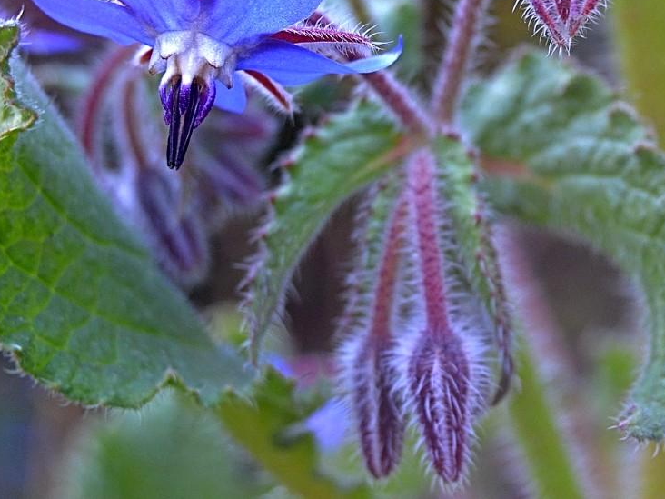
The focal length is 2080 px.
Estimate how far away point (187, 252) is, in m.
0.155
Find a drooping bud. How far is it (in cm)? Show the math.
Pixel: (438, 342)
Opposite edges: (421, 153), (452, 482)
Span in the image = sqrt((452 - 421)^2 + (482 - 153)^2) = 330 px
Real span ≈ 2.3 cm
Distance from the camera = focal length * real span / span in the image = 2080 * 2.3 / 330 = 14.5 cm
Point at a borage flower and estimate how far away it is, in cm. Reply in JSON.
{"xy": [196, 0], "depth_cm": 13.3}
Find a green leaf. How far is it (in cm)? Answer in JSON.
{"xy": [606, 211], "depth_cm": 15.1}
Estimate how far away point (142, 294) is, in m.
0.145
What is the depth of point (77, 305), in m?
0.140
